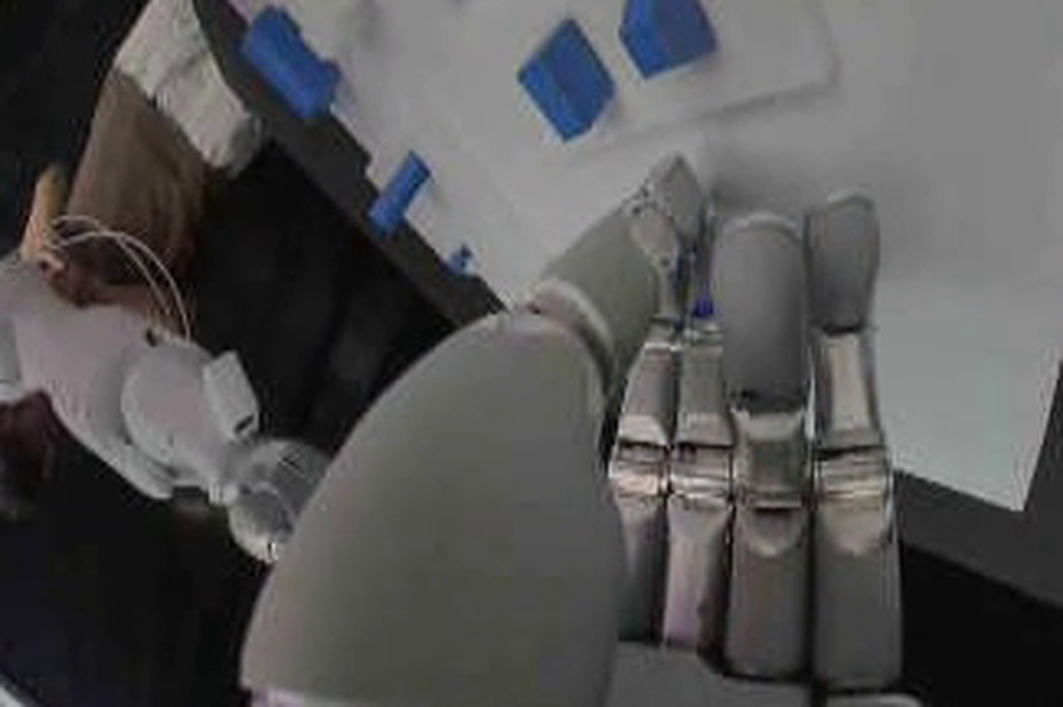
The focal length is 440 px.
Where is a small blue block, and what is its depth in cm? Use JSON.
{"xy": [567, 83], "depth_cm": 10.5}
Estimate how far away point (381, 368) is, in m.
1.036
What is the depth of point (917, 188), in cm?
8.4
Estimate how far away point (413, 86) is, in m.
0.193
